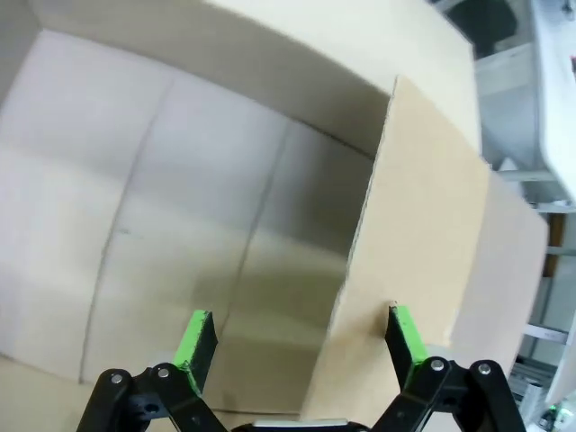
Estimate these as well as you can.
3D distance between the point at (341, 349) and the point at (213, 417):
0.068 metres.
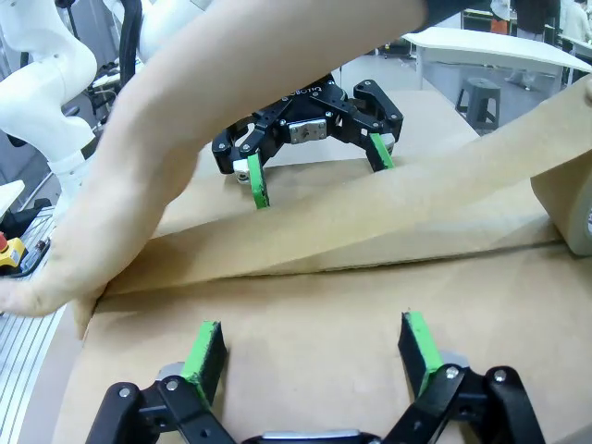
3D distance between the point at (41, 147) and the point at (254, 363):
0.471 metres.
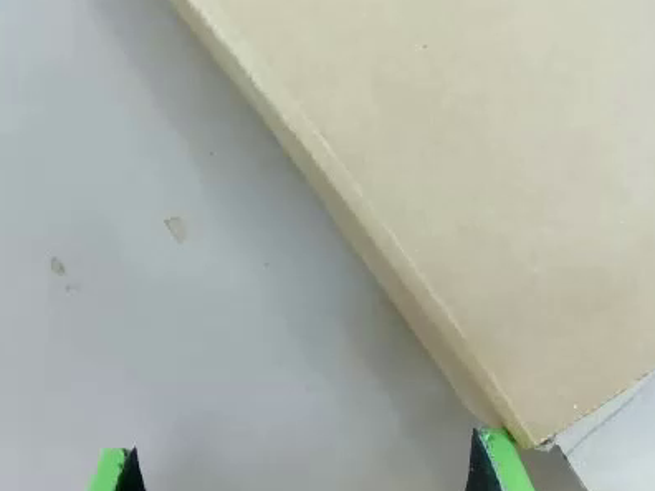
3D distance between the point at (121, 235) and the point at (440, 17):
0.171 metres.
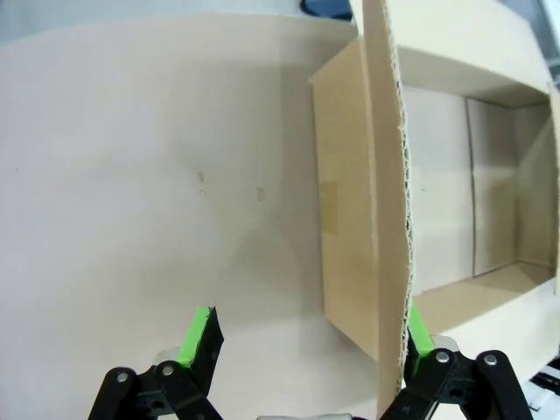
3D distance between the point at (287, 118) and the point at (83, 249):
0.231 metres.
